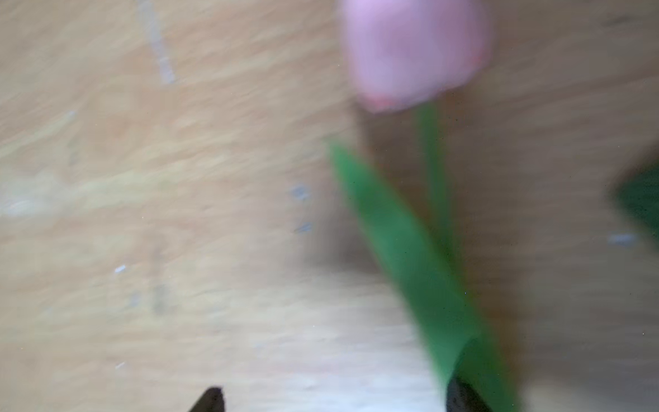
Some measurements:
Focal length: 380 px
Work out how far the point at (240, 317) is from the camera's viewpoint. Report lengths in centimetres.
Approximately 14 cm
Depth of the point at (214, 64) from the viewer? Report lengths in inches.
Approximately 6 in
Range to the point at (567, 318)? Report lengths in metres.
Approximately 0.10 m
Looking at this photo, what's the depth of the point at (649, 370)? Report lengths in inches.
Approximately 4 in
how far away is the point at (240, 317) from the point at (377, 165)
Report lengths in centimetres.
Approximately 7 cm
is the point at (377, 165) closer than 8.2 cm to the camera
No
